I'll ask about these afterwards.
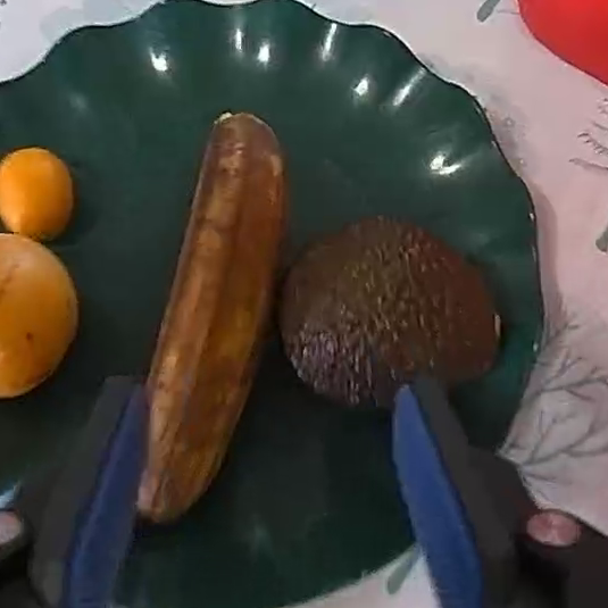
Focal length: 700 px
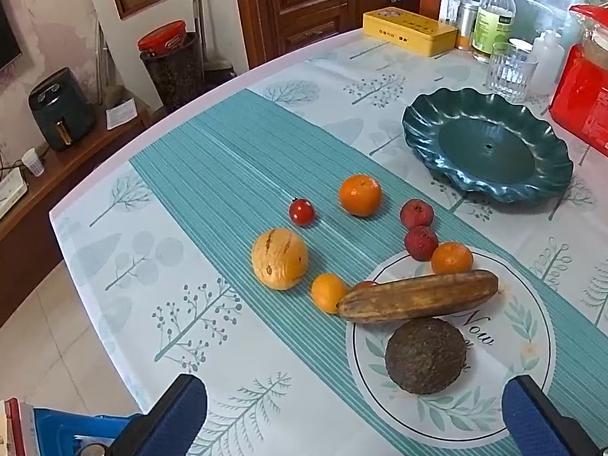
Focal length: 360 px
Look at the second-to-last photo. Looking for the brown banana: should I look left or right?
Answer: left
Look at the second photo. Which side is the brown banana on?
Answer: right
